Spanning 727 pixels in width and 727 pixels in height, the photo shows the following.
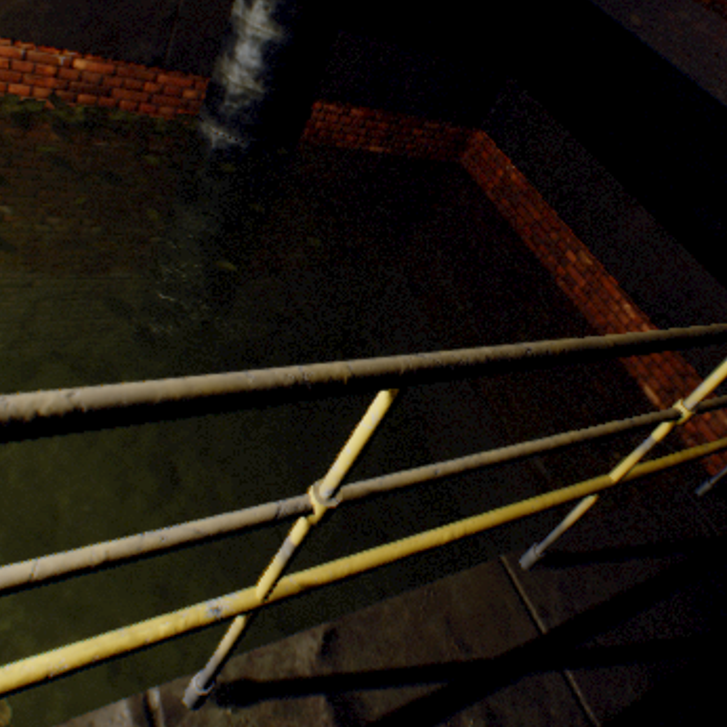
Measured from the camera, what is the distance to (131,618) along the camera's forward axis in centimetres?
708

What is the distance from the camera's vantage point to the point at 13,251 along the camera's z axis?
20.8ft

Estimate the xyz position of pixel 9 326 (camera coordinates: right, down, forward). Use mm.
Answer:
(-3456, -420, 7061)

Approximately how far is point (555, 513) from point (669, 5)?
20.6 ft

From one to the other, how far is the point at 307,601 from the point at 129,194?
462 cm

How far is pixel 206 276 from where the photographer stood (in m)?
6.99

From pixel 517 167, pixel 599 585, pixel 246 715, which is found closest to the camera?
pixel 246 715

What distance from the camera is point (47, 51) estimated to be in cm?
500

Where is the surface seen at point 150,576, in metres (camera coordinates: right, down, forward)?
(-2.08, 2.06, 7.40)

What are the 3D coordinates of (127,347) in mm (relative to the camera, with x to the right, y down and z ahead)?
(-2640, -236, 8004)

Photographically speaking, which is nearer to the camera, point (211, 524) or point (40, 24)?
point (211, 524)

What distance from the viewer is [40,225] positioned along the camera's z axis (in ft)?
20.5

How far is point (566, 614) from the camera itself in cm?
253

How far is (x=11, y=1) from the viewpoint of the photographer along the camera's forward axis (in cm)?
458

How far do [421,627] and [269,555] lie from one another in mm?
5954

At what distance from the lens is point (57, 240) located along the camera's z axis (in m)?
6.44

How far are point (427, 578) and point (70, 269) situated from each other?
5052mm

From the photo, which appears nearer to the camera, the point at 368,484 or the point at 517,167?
the point at 368,484

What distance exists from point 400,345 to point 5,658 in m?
5.12

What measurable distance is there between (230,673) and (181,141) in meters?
5.13

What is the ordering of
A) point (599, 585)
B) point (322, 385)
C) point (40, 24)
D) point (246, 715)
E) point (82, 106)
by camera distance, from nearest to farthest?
point (322, 385) → point (246, 715) → point (599, 585) → point (40, 24) → point (82, 106)

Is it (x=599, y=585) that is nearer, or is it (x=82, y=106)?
(x=599, y=585)

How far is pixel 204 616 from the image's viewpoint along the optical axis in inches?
58.3
